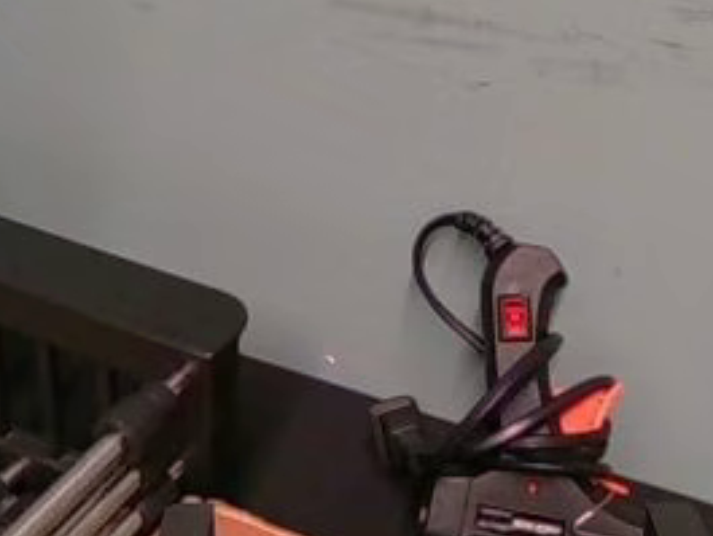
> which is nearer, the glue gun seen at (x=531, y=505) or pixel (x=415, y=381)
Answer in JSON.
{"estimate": "glue gun seen at (x=531, y=505)"}
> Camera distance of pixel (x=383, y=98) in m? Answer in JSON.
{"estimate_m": 0.363}
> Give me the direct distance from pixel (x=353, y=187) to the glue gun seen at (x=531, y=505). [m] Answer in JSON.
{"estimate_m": 0.128}
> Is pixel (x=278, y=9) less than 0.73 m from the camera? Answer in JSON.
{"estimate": true}
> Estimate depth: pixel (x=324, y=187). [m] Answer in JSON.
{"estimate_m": 0.391}
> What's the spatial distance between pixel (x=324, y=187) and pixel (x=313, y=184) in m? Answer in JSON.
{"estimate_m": 0.004}
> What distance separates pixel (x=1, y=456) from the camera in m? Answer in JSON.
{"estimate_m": 0.361}
